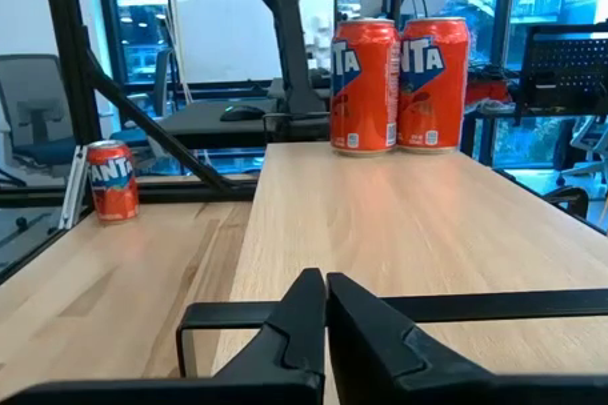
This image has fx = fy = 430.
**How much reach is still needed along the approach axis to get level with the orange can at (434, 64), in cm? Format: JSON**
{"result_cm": 31.9}

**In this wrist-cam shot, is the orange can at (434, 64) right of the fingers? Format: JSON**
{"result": true}

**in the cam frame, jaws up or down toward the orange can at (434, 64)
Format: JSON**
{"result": "up"}

